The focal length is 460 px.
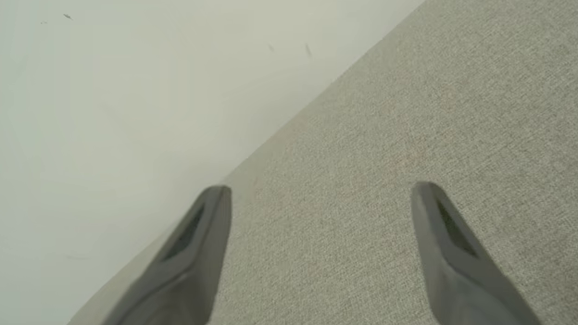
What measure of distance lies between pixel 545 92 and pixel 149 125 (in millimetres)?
583

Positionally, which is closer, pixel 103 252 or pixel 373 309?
pixel 373 309

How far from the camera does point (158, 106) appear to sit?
0.675 m

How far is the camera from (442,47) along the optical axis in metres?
0.310

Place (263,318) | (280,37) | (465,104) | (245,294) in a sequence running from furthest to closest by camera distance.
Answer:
1. (280,37)
2. (245,294)
3. (263,318)
4. (465,104)

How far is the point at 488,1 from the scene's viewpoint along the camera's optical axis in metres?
0.305

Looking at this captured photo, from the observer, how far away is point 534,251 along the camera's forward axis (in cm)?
16.7

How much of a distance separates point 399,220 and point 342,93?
0.634 feet

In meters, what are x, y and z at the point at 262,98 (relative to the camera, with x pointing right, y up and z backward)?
(-0.035, 0.090, -0.654)

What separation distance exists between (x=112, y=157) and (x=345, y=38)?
15.71 inches

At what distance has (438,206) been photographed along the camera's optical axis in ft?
0.323

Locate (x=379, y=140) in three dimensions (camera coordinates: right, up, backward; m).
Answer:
(0.060, 0.015, -0.294)

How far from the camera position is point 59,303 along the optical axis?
925 mm

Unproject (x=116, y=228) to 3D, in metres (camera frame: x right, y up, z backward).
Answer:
(-0.293, -0.114, -0.808)

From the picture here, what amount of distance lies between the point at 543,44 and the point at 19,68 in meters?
0.663

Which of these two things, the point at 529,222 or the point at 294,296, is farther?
the point at 294,296

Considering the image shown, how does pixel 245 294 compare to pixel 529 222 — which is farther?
pixel 245 294

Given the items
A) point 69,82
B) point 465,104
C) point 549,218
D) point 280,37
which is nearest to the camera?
point 549,218

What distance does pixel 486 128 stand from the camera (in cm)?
22.3

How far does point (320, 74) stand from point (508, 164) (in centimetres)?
44.7

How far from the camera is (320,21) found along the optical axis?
58.9 centimetres

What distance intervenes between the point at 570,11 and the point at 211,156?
555mm

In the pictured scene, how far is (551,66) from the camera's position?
21.6 centimetres
